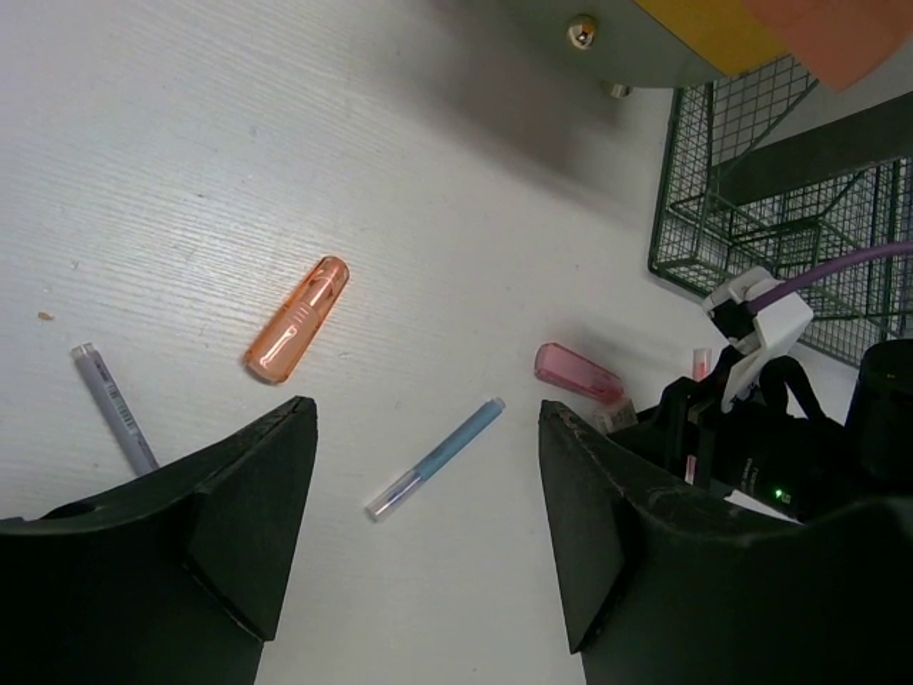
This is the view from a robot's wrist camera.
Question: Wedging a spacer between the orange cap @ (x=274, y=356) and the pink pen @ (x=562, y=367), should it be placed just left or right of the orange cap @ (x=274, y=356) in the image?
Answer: right

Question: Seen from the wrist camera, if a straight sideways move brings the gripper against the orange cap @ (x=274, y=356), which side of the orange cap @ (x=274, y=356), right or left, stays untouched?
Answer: left

